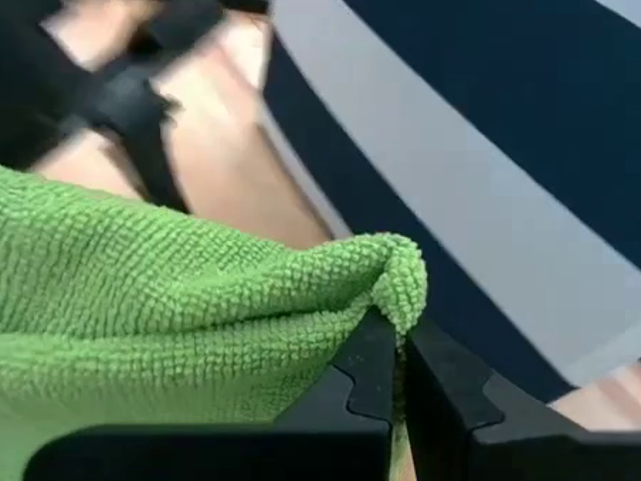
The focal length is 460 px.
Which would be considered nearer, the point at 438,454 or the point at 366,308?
the point at 438,454

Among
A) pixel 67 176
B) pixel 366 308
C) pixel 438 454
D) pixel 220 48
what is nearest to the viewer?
pixel 438 454

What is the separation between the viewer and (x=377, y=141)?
0.844ft

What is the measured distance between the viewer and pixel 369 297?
0.357ft

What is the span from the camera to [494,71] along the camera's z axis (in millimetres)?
180

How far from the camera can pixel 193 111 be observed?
40.2 cm

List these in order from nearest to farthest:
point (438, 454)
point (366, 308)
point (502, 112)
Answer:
point (438, 454) < point (366, 308) < point (502, 112)

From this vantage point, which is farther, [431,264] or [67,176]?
[67,176]

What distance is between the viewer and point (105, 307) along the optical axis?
117 millimetres

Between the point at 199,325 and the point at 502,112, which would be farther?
the point at 502,112

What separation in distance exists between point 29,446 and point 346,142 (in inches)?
8.63

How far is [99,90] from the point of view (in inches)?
7.14

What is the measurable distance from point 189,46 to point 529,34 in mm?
131

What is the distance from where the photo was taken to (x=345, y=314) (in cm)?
10.9

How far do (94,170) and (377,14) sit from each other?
0.21 m

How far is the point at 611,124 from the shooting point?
14.5 centimetres

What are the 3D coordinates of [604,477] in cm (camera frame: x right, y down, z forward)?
(2.2, 1.8, 3.4)

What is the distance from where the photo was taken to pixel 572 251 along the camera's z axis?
16.8 cm

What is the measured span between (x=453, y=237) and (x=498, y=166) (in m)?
0.04

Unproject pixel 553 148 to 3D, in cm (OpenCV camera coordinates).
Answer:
(8.7, -3.4, 16.5)

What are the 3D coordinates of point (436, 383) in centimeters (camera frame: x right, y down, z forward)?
(1.9, 2.3, 7.2)

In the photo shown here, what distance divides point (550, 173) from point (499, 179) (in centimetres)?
2.4

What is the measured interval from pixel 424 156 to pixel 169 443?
21.0 cm
